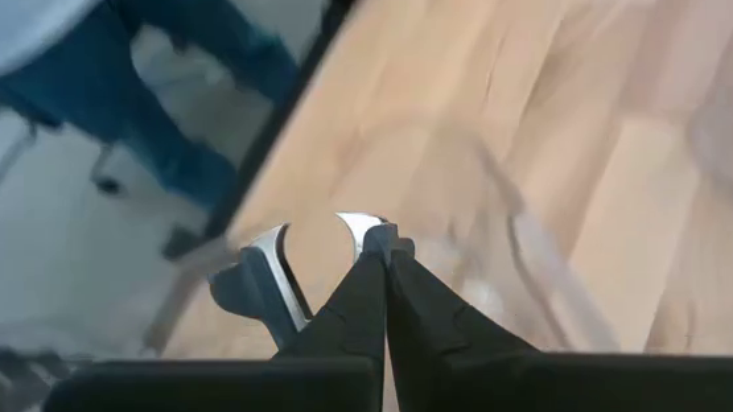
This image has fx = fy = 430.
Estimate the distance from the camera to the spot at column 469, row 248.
approx. 244 millimetres
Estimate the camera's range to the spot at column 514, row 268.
approx. 234 millimetres
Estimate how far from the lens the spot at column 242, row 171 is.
approx. 309 millimetres
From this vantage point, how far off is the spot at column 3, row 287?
approx. 1444 millimetres
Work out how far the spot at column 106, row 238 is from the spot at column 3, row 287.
approx. 470 millimetres
